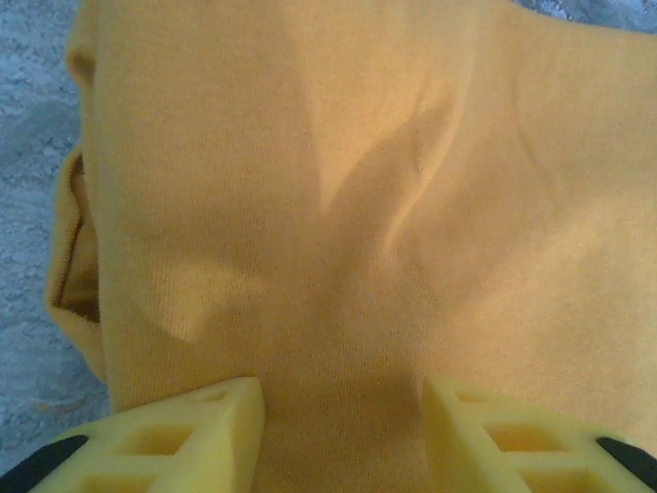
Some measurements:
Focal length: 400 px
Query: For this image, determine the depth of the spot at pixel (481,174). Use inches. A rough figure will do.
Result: approx. 4 in
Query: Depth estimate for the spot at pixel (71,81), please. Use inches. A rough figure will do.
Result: approx. 4 in
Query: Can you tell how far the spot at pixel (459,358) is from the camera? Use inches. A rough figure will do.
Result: approx. 4 in
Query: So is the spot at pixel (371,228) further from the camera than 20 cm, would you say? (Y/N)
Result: N
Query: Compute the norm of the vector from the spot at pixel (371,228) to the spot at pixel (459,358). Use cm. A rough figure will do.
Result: approx. 4 cm
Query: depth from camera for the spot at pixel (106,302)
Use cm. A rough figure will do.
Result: approx. 8 cm
